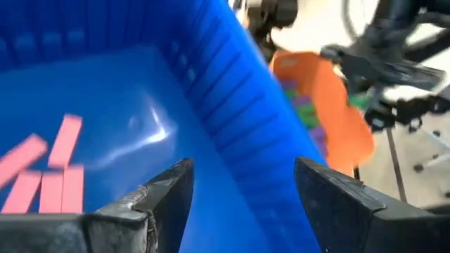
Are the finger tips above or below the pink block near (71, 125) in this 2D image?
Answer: In the 2D image, the finger tips are below the pink block near (71, 125).
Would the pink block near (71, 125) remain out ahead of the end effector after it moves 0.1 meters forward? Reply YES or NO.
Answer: YES
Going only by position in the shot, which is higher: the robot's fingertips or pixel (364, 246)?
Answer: In the shot, the robot's fingertips appear higher than pixel (364, 246).
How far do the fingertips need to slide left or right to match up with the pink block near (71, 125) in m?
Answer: Something like 0.250 meters left.
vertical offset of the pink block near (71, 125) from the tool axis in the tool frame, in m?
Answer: Go 0.059 meters down.
